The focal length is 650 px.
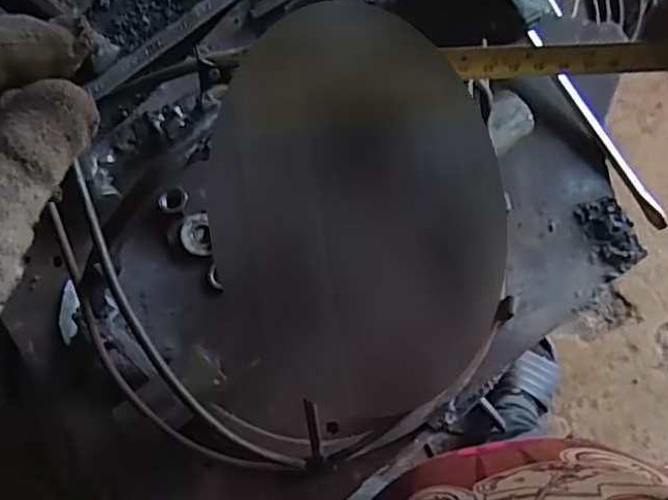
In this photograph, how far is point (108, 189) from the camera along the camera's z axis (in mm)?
404

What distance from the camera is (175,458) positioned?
1.246ft

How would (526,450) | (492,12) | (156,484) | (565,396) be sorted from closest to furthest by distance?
(526,450)
(156,484)
(492,12)
(565,396)

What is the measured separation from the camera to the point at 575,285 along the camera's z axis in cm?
39.7

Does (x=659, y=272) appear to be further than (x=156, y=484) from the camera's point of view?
Yes

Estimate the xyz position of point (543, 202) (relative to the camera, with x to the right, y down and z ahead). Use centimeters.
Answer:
(12.6, -2.9, 40.8)

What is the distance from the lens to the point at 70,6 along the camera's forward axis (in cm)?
45.3

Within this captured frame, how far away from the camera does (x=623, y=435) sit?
47.57 inches

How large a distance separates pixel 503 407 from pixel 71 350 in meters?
0.890

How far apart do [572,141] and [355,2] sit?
15.8 centimetres

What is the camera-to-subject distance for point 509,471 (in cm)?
29.4

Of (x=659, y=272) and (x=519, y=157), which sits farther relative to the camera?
(x=659, y=272)

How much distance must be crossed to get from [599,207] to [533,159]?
0.157ft

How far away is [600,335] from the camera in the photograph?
4.039ft

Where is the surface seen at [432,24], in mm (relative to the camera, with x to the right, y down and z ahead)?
(64, -150, 441)

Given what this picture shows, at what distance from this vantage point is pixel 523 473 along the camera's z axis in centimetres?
28.8

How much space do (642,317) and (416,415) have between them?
0.996 m

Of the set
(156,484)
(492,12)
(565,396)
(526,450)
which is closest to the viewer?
(526,450)

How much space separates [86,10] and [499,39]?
11.32 inches

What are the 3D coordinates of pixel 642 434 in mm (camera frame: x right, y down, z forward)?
(546, 330, 1203)

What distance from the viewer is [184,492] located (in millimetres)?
379

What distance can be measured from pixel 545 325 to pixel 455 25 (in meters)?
0.202

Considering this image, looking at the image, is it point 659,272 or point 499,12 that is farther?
point 659,272
